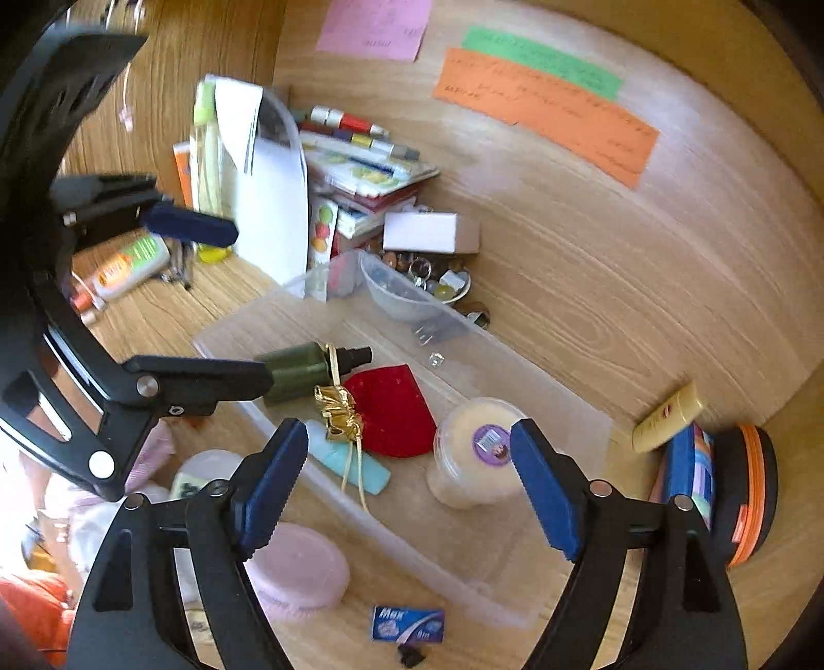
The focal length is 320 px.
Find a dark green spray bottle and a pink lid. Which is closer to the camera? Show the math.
Dark green spray bottle: pixel (304, 368), depth ≈ 22.3 cm
Pink lid: pixel (301, 572), depth ≈ 12.4 cm
Comparison: 12.4 < 22.3
Answer: pink lid
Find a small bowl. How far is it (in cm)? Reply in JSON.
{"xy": [399, 299], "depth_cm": 27.3}
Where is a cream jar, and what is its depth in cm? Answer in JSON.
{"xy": [476, 453], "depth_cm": 17.6}
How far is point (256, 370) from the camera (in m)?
0.10
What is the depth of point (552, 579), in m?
0.18
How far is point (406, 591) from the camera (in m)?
0.16
